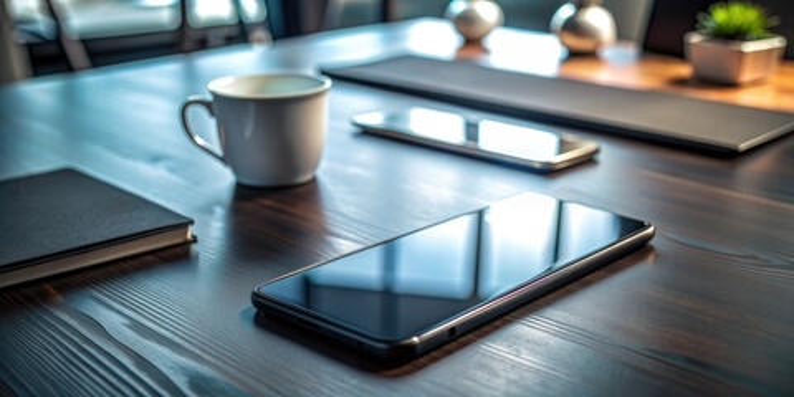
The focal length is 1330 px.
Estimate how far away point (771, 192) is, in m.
0.742
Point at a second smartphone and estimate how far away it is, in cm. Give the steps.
Location: (480, 138)
Opposite edges: (353, 118), (593, 156)
Span in pixels = sqrt((593 - 353)**2 + (156 - 118)**2) = 243 px
Physical span ~ 15.0 cm
Depth = focal length * physical span / span in pixels = 1330 * 15.0 / 243 = 82.1 cm
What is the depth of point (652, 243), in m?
0.665
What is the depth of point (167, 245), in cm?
65.8
